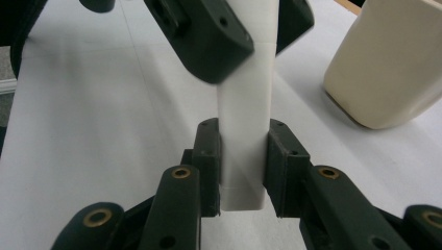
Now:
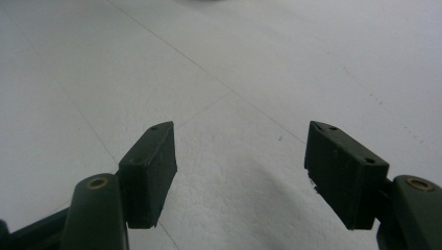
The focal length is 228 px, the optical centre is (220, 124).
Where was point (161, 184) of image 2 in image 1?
on the gripper
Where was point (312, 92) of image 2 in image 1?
out of view
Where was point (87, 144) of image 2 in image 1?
out of view
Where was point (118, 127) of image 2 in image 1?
out of view
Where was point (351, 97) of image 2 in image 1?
out of view
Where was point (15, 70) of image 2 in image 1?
[143, 177]
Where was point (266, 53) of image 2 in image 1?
out of view
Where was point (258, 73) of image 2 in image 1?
out of view
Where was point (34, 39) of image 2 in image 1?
[167, 130]
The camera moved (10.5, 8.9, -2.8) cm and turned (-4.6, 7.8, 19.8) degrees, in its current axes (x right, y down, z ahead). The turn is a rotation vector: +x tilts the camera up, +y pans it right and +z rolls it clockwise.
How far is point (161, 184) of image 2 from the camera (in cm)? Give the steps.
In image 1: it moves with the camera, so can't triangulate
Depth ≈ 7.8 cm
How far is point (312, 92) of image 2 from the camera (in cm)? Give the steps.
In image 1: out of view, so can't triangulate
Depth ≈ 17.1 cm
